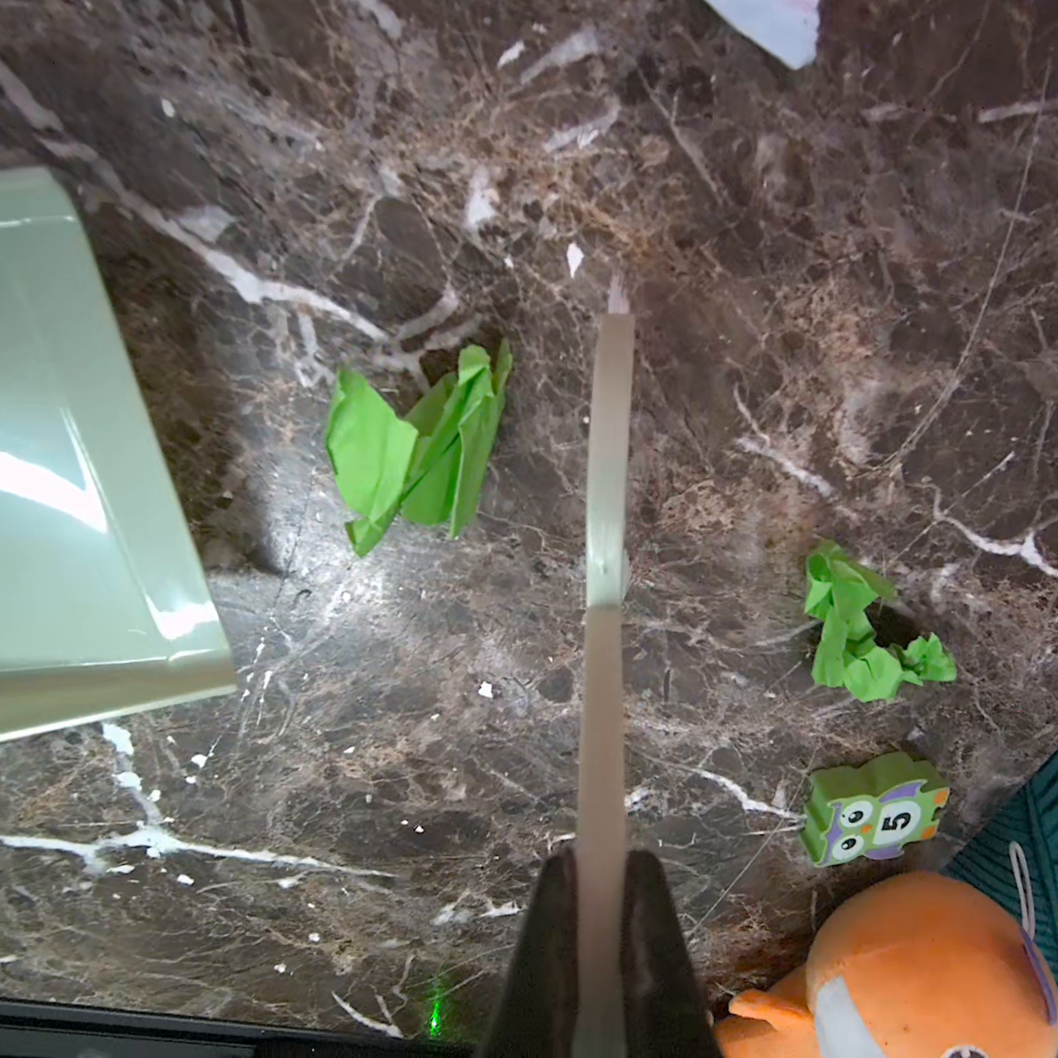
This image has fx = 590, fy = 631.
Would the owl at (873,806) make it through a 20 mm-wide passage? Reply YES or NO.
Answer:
NO
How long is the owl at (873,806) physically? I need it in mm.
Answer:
74 mm
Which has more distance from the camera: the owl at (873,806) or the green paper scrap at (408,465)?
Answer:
the owl
